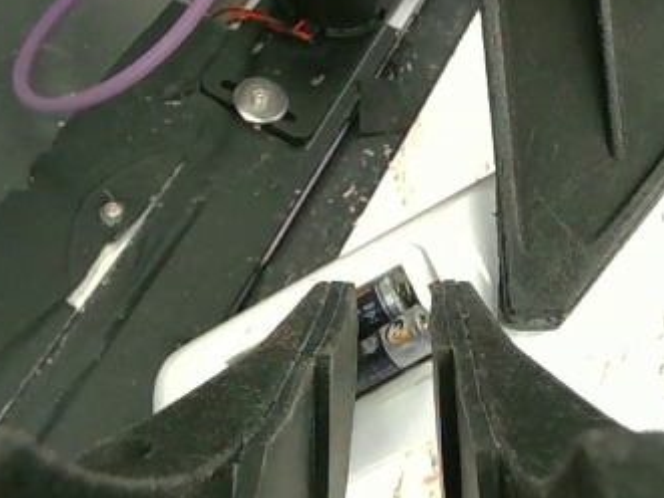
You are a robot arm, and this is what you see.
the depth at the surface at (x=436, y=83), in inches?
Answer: ~18.8 inches
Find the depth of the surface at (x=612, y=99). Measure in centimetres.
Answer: ~14.4 centimetres
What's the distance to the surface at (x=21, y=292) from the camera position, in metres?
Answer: ~0.383 metres
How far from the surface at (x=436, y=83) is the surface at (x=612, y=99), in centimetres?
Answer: ~34.2 centimetres
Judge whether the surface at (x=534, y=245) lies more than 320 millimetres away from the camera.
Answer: nope
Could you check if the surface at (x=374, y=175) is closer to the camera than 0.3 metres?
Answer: nope
